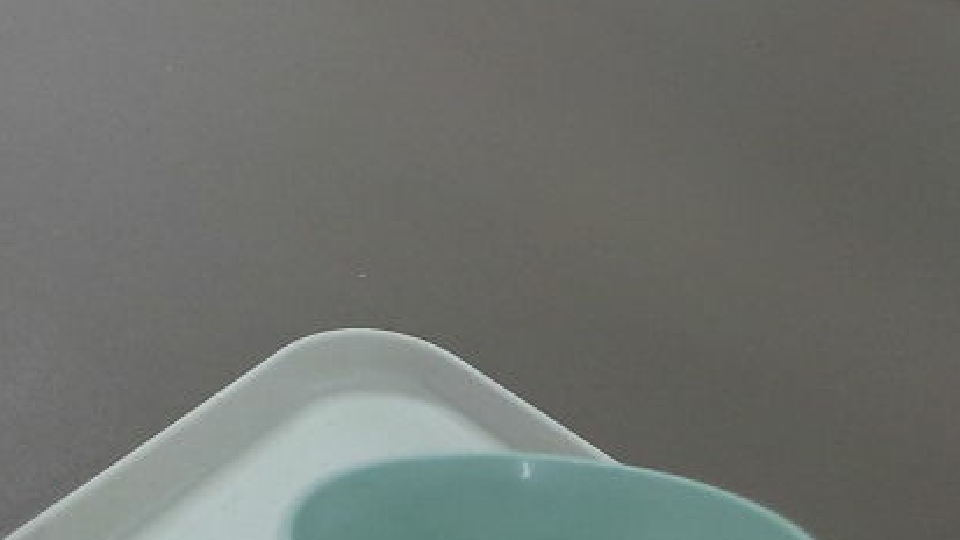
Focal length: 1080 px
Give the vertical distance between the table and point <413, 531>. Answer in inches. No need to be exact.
2
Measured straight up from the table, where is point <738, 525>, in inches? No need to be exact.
3
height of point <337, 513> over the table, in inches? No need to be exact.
2
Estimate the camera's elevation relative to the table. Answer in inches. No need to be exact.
8
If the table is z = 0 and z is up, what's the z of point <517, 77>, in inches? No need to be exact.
0
